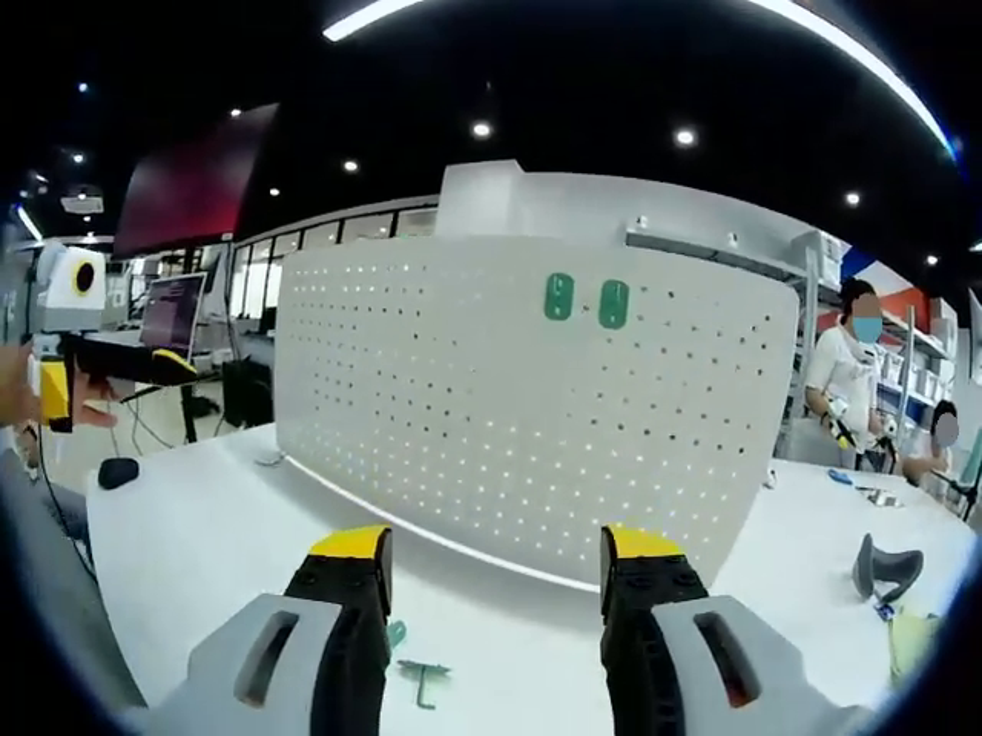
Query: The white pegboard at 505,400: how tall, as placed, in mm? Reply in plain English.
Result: In this pose, the height of the white pegboard at 505,400 is 357mm.
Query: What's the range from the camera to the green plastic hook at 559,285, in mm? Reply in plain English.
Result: The picture puts the green plastic hook at 559,285 at a depth of 291mm.
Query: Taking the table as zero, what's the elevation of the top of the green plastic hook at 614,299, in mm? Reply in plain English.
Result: Measured up from the table, the highest point of the green plastic hook at 614,299 is at 332mm.
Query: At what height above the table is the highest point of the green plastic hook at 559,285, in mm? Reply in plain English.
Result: Measured up from the table, the highest point of the green plastic hook at 559,285 is at 332mm.
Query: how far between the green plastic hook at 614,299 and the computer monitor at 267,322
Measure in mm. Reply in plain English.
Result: The green plastic hook at 614,299 and the computer monitor at 267,322 sit about 3058mm from each other.
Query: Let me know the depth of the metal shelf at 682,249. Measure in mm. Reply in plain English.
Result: The distance from the camera to the metal shelf at 682,249 is 1896mm.
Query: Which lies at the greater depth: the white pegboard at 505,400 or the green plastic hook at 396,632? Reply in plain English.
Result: Comparing the white pegboard at 505,400 with the green plastic hook at 396,632, the object at greater depth is the white pegboard.
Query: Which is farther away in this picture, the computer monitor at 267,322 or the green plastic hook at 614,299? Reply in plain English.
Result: Comparing the green plastic hook at 614,299 and the computer monitor at 267,322, the more distant object is the computer monitor.
